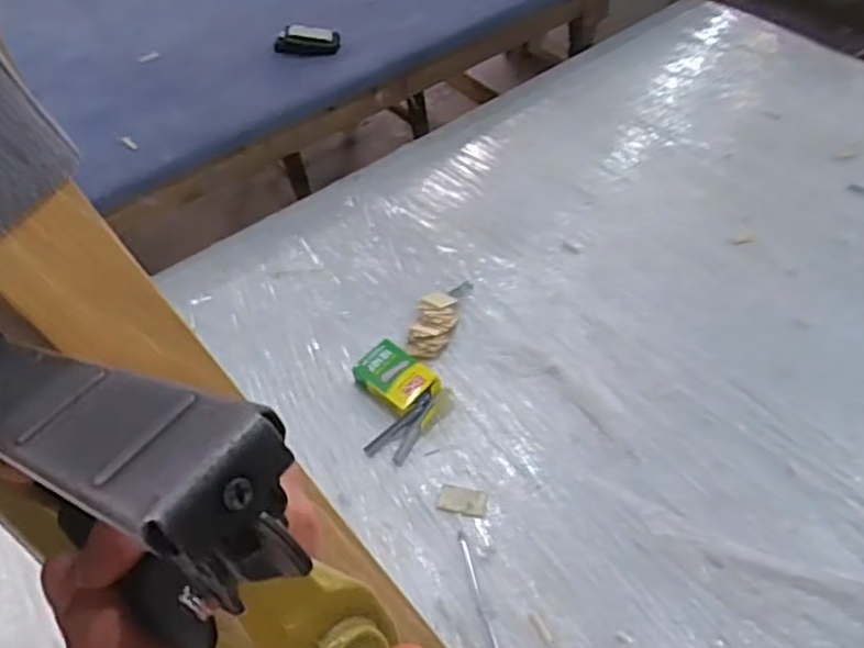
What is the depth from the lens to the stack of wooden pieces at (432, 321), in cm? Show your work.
Edges: (445, 293), (421, 359)
Real span parallel to the image plane ~ 10.9 cm
Span in pixels = sqrt((445 - 421)**2 + (359 - 293)**2) = 70 px
Focal length ~ 710 px
Depth = focal length * real span / span in pixels = 710 * 10.9 / 70 = 110.6 cm
